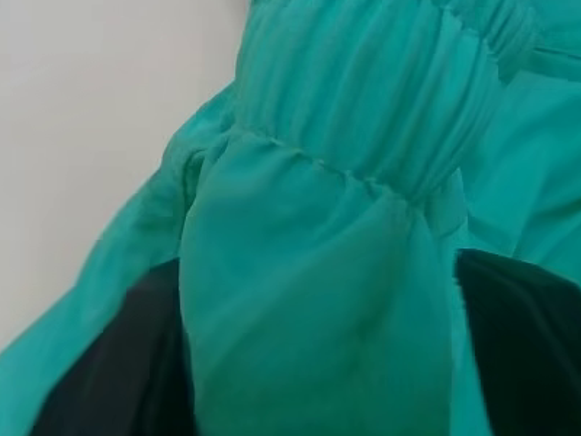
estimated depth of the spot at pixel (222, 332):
7 centimetres
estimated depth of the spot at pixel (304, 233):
8 centimetres
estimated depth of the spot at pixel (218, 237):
7 centimetres
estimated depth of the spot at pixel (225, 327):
7 centimetres
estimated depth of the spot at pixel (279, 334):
7 centimetres
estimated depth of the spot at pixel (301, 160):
8 centimetres
